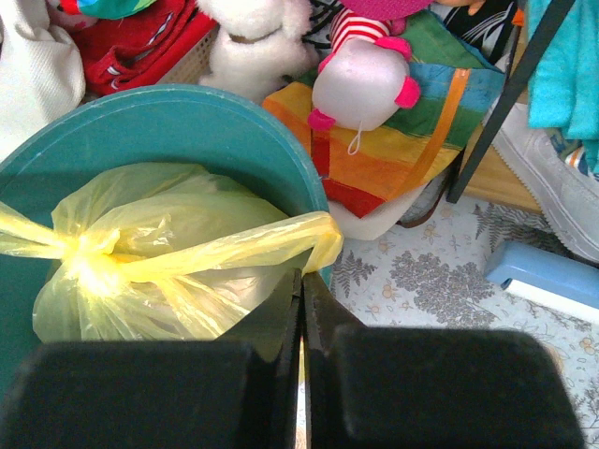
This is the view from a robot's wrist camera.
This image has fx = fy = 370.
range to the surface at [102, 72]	18 in
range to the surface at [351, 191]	17 in
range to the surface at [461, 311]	17 in
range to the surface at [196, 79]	22 in
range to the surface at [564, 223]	15 in
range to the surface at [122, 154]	11 in
